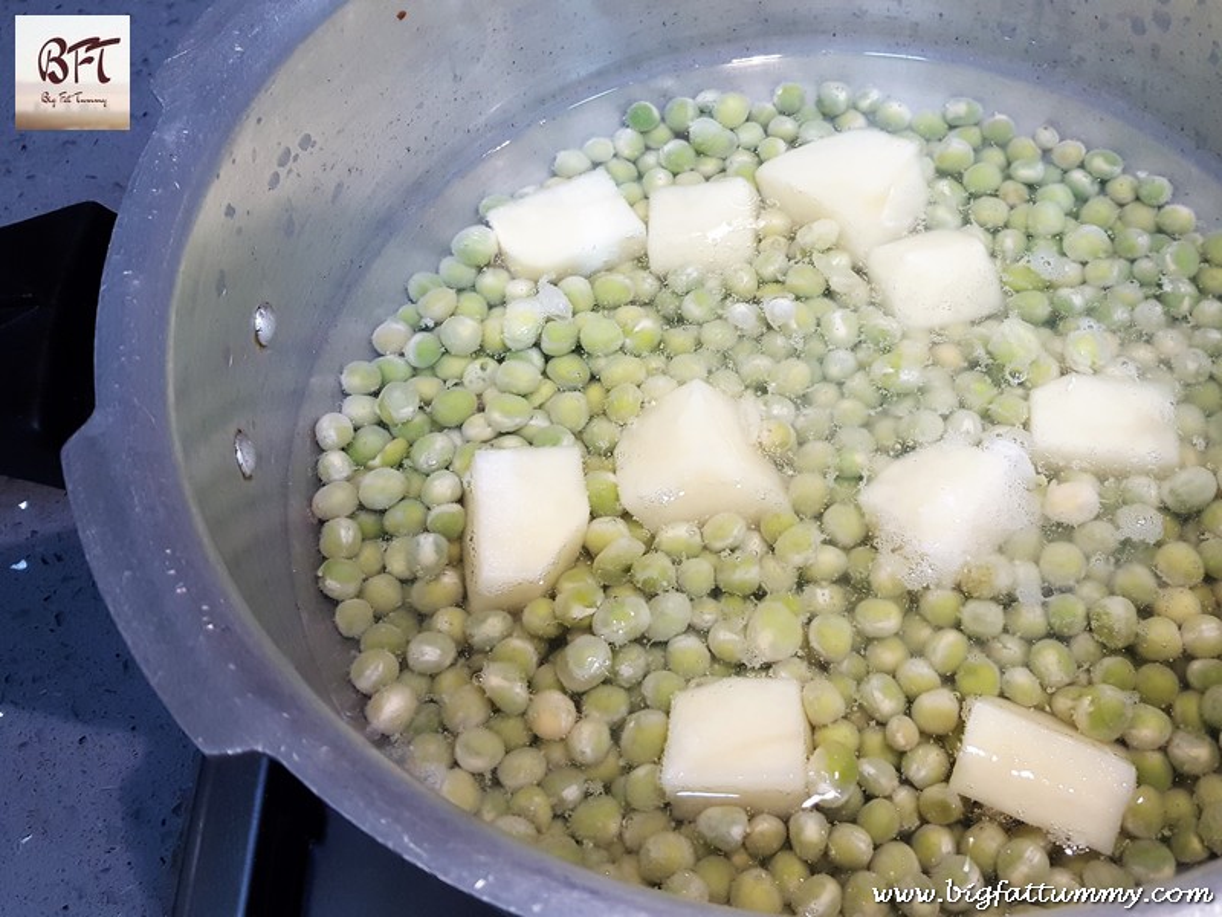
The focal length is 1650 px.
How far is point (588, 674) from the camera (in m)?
0.281
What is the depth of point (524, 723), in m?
0.283
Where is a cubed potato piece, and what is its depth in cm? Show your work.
Position in the image: (1044, 774)
Edges: (964, 732), (1123, 815)
Apparent span = √((1123 − 964)² + (815 − 732)²) = 179 px
Real span ≈ 2.9 cm
Depth = focal length × real span ÷ apparent span = 1650 × 2.9 ÷ 179 = 26.7 cm
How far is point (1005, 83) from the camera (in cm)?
35.5
